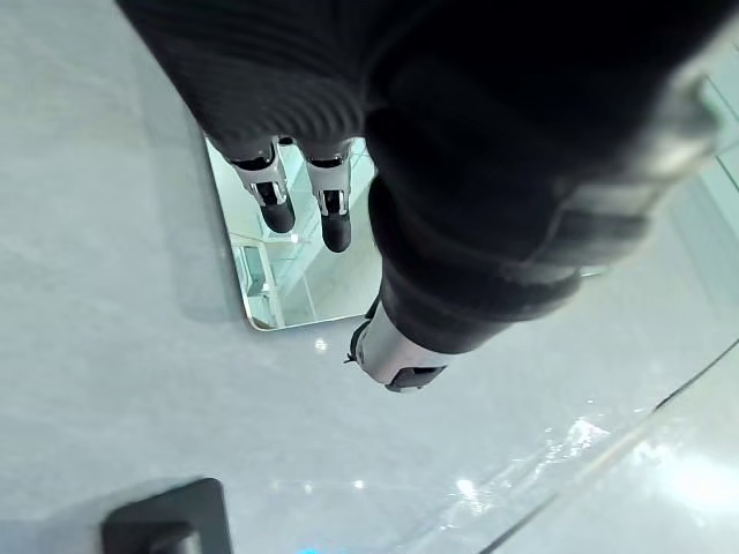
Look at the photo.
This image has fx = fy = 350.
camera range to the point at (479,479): 28.5 cm
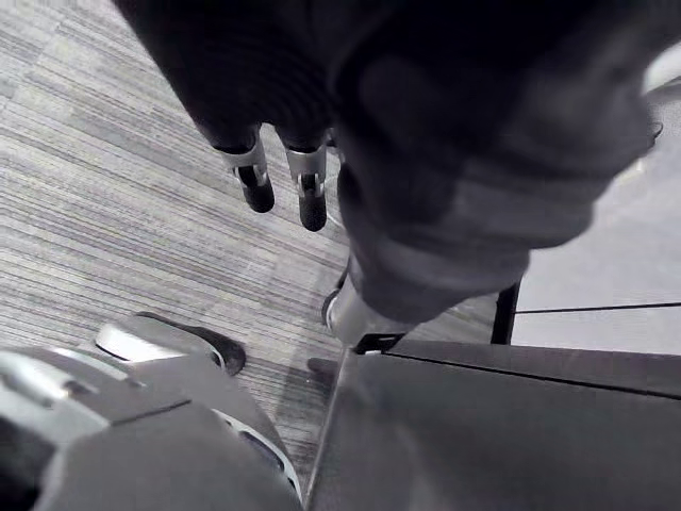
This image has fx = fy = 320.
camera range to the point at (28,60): 52.8 cm
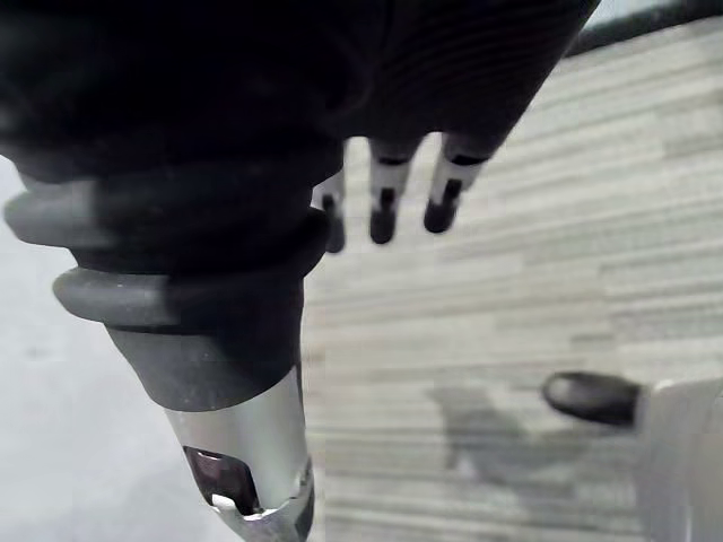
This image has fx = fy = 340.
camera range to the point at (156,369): 6.4 cm
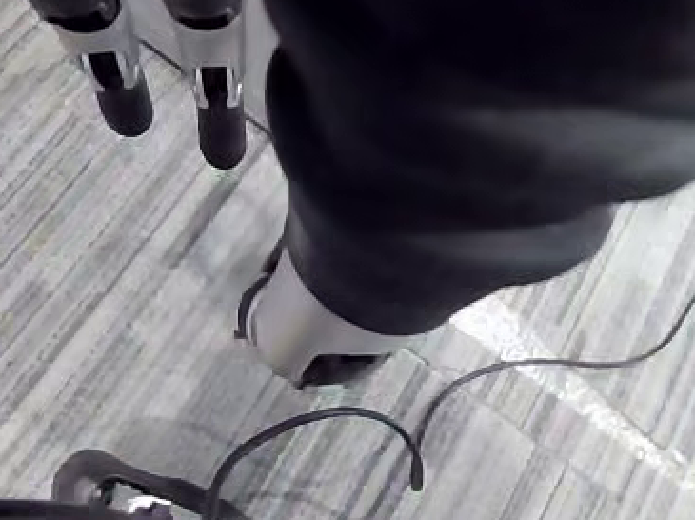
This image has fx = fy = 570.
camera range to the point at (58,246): 58.3 cm
